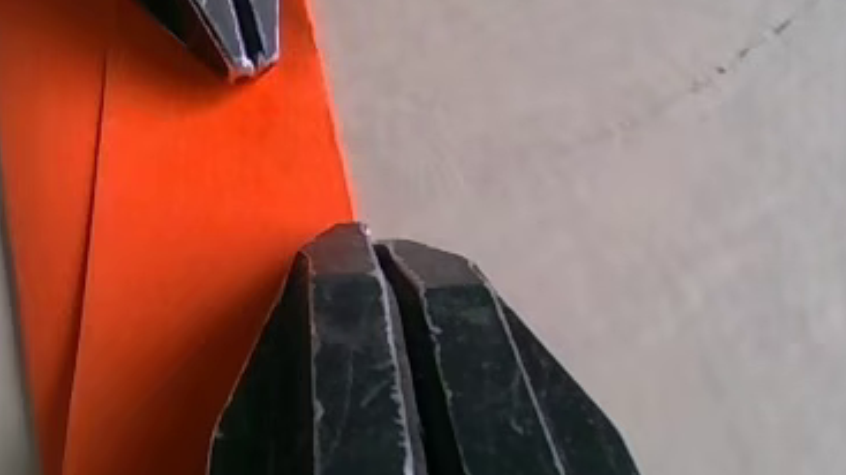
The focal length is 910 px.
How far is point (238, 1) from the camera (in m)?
0.115
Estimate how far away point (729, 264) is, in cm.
10.1
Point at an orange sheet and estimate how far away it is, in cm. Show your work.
Pixel: (164, 187)
Endpoints: (3, 212), (343, 167)
Apparent size = √((343 − 3)² + (212 − 167)²) = 343 px
Physical size ≈ 4.2 cm
Depth = focal length × physical size / apparent size = 910 × 4.2 / 343 = 11.1 cm
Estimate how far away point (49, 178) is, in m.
0.114
